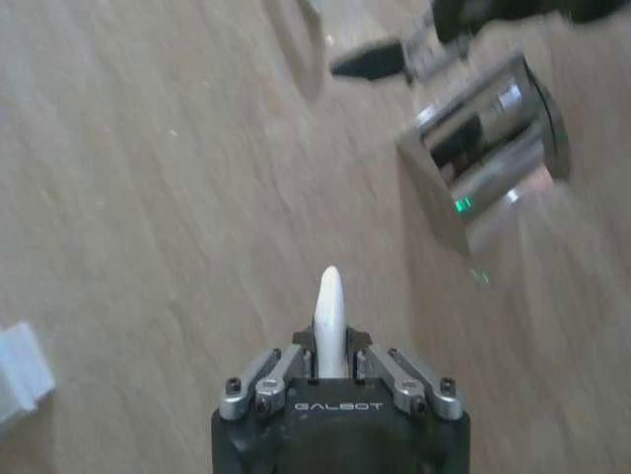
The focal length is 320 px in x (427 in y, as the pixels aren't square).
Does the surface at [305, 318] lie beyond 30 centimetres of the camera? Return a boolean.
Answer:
True
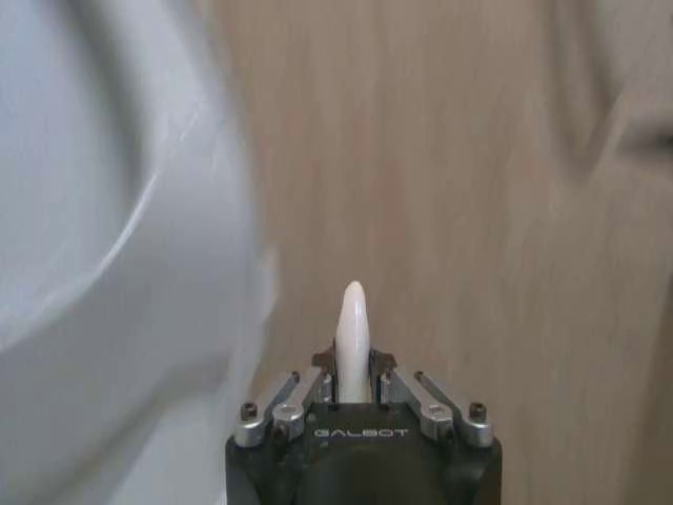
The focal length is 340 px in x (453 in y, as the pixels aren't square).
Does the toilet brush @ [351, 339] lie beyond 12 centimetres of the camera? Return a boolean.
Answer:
True
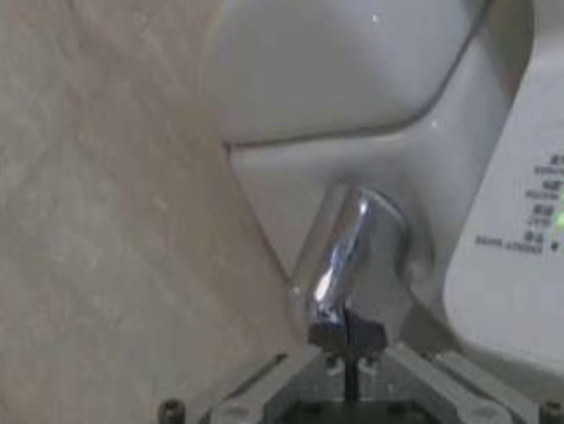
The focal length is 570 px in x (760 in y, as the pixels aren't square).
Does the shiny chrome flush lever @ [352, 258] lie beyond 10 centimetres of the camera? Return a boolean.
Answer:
True
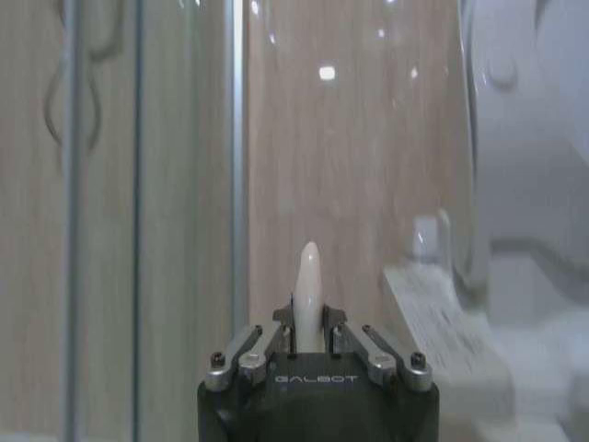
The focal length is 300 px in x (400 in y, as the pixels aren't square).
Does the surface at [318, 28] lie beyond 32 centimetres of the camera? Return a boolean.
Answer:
True
